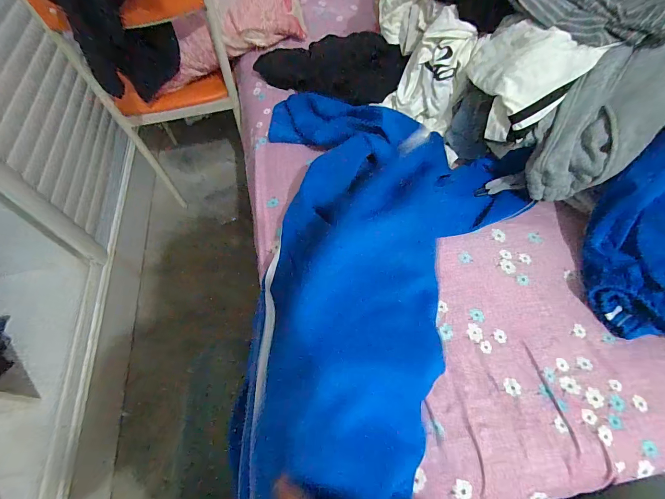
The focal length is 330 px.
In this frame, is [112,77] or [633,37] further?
[112,77]

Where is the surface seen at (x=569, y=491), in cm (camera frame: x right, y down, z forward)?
(28.3, 29.0, 39.9)

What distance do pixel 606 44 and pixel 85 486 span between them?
1276mm

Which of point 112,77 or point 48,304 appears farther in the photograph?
point 48,304

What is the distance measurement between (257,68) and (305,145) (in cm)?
31.1

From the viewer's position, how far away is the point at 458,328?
49.2 cm

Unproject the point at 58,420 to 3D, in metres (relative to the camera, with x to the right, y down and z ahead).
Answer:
(-0.625, 0.390, 0.762)

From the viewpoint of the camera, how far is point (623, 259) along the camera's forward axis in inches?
19.28

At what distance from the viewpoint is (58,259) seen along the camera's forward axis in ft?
3.004

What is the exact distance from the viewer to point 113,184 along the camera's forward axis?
106.8cm

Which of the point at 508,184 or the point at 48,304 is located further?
the point at 48,304

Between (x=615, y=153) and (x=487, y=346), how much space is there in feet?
1.106

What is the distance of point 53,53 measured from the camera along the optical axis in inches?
33.54

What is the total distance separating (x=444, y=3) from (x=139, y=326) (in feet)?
3.697

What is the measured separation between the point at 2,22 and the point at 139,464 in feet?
3.517

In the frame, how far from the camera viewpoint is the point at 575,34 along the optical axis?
0.511m

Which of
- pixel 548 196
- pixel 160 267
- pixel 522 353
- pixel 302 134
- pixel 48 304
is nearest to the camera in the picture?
pixel 522 353

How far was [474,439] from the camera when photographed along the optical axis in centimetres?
41.2

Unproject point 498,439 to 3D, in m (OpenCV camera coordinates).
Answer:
(0.206, 0.236, 0.414)

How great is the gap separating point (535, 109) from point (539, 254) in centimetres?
22.7

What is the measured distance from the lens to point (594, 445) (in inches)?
16.04

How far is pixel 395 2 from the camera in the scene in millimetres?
697

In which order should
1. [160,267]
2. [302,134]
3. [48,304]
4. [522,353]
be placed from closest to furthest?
[522,353], [302,134], [48,304], [160,267]
